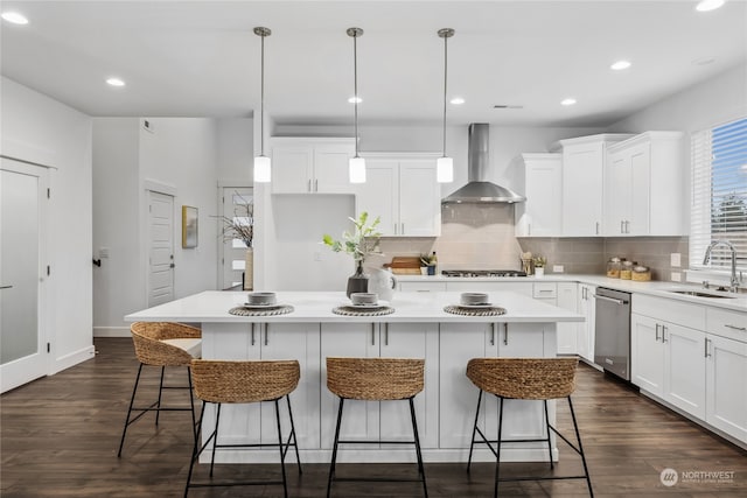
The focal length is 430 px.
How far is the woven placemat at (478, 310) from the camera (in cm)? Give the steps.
Opposite edges: (443, 310), (506, 310)
True size: about 34.6 cm
Apparent size = 506 - 443 = 63 px
Distance from the camera = focal length * true size / apparent size = 430 * 34.6 / 63 = 236.2 cm
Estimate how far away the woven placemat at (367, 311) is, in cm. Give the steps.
Opposite edges: (332, 310), (394, 310)
True size: about 34.7 cm
Apparent size = 394 - 332 = 62 px
Distance from the camera = focal length * true size / apparent size = 430 * 34.7 / 62 = 240.7 cm
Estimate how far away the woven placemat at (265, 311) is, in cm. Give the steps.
Opposite edges: (228, 311), (293, 310)
True size: about 36.4 cm
Apparent size = sqrt((293 - 228)^2 + (311 - 310)^2) = 65 px
Distance from the camera = focal length * true size / apparent size = 430 * 36.4 / 65 = 240.8 cm
